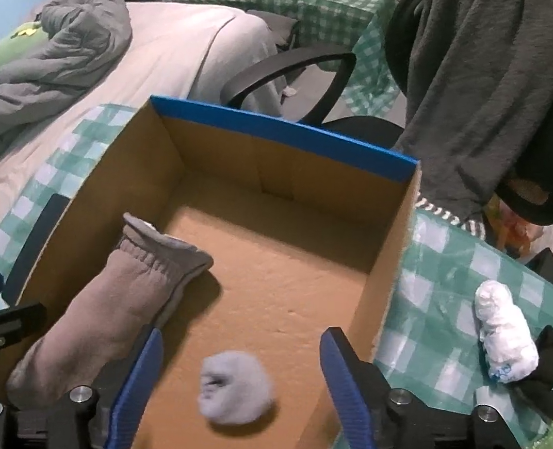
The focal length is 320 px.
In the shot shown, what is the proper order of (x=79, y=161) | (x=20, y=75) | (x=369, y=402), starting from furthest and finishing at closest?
(x=20, y=75), (x=79, y=161), (x=369, y=402)

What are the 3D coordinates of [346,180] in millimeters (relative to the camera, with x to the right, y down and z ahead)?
(54, -34, 237)

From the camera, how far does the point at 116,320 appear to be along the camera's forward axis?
197mm

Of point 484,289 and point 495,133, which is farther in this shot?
point 495,133

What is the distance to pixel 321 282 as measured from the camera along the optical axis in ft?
0.903

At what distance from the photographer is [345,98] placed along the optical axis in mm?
1343

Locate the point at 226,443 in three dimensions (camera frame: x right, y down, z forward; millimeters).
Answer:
(-37, 181, 218)

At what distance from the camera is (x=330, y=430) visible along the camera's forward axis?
0.471 ft

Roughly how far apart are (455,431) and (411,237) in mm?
239

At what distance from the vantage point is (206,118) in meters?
0.250

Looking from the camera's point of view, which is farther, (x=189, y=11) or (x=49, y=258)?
(x=189, y=11)

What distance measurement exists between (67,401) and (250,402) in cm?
16.7

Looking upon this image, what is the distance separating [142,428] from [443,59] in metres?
0.664

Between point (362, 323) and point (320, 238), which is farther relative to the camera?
point (320, 238)

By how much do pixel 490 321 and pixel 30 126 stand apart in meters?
1.272

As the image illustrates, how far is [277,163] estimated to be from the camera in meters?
0.262

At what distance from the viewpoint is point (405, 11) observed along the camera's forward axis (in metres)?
0.442

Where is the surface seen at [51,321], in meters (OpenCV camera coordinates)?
(-0.183, 0.077, 0.205)

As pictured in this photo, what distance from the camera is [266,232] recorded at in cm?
30.1

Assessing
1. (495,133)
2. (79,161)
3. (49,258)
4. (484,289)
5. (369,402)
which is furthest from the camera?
(495,133)

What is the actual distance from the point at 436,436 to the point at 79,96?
1137mm

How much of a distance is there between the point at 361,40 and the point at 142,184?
1.269 m

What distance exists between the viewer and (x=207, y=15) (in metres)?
0.982
